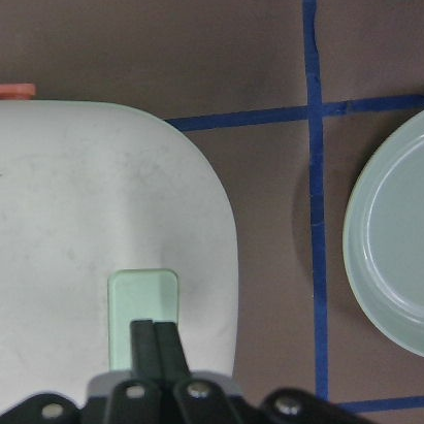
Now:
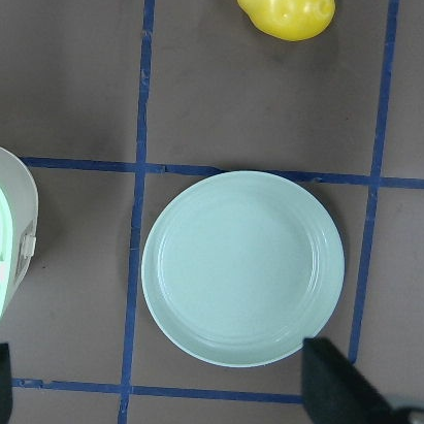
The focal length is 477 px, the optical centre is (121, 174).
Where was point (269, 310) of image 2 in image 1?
out of view
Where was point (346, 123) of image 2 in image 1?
out of view
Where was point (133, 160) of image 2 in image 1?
[304, 102]
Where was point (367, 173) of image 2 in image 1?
out of view
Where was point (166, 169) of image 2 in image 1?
[352, 108]
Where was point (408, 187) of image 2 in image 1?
out of view
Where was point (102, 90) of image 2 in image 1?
[249, 9]
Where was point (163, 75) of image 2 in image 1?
out of view
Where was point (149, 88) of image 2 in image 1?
out of view
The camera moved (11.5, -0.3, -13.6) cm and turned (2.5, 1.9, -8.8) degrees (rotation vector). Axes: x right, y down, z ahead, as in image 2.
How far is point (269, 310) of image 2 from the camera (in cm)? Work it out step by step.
In image 1: out of view, so can't triangulate
Depth ≈ 49.6 cm
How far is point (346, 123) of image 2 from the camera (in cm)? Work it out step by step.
In image 1: out of view, so can't triangulate
Depth ≈ 48.3 cm
